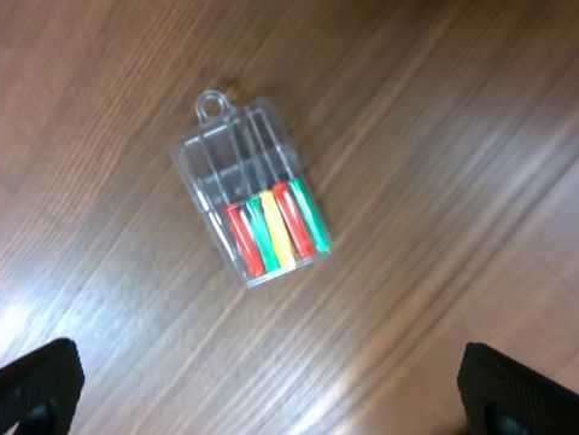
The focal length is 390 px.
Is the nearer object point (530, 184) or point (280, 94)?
point (280, 94)

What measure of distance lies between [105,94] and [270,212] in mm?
128

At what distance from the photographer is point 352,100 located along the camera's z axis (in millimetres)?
253

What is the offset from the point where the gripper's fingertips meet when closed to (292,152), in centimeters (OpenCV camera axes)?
(0.6, -7.7, 16.4)

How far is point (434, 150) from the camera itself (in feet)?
0.869

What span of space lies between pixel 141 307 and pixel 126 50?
174 millimetres

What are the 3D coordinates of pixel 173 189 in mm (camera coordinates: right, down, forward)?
(-78, -19, 259)

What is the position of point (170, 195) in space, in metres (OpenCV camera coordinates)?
(-0.080, -0.015, 0.260)

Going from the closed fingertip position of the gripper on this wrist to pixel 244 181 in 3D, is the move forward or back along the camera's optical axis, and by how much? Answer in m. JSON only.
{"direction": "forward", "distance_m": 0.165}

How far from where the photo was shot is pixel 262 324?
29.0cm

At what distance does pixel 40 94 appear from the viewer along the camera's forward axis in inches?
9.37

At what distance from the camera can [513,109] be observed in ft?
0.858

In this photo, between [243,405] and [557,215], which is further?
[243,405]

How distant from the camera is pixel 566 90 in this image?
261 millimetres

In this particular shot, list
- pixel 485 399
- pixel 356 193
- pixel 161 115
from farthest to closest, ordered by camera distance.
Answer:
pixel 356 193
pixel 161 115
pixel 485 399

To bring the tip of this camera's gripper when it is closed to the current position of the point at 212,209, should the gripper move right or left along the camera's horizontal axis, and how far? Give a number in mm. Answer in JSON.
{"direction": "left", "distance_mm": 48}

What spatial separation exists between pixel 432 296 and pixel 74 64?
0.290m

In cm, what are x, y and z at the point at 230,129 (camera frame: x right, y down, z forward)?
(-3.8, -5.7, 25.2)

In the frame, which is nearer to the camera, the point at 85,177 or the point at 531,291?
the point at 85,177

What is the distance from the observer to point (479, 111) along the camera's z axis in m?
0.260

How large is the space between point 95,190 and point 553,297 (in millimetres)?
340

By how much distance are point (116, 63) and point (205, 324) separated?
18.7cm

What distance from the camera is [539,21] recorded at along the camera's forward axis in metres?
0.248

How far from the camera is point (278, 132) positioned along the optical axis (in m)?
0.254

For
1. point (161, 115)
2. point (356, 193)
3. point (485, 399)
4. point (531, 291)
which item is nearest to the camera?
point (485, 399)

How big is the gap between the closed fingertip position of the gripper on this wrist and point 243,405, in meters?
0.244

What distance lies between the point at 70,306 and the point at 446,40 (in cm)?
31.2
